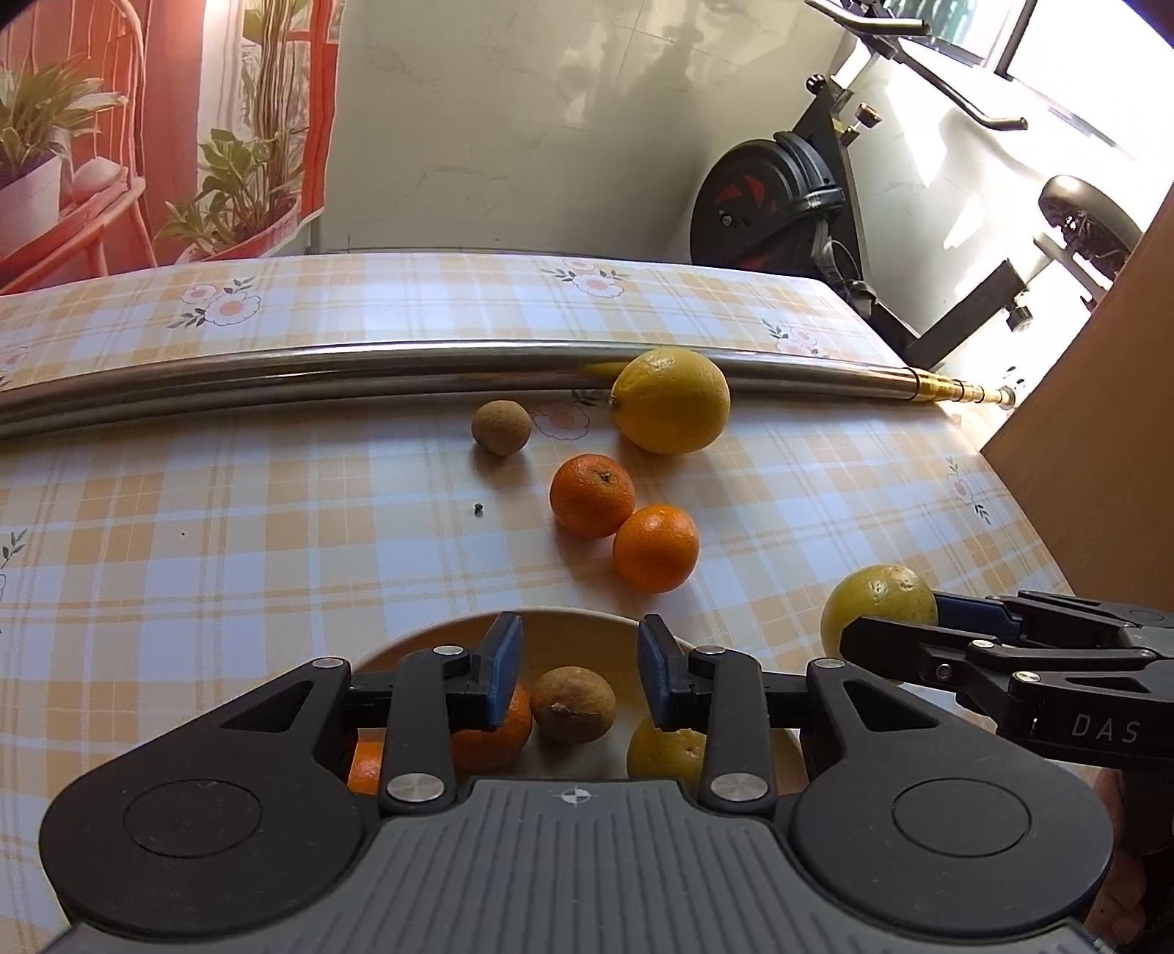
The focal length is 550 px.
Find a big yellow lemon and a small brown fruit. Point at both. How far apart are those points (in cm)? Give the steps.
Big yellow lemon: at (670, 398), depth ≈ 26.3 cm
Small brown fruit: at (572, 700), depth ≈ 17.2 cm
Gap in the image plane ≈ 12.4 cm
Depth gap = 26.3 - 17.2 = 9.1 cm
Total distance = √(gap in the image plane² + depth gap²) = √(12.4² + 9.1²) = 15.4 cm
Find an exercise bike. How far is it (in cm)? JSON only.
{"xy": [776, 207], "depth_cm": 103.8}
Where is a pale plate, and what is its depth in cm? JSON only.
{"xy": [556, 637], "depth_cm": 19.2}
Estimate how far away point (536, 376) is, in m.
0.287
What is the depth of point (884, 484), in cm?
33.9
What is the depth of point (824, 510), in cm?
30.5
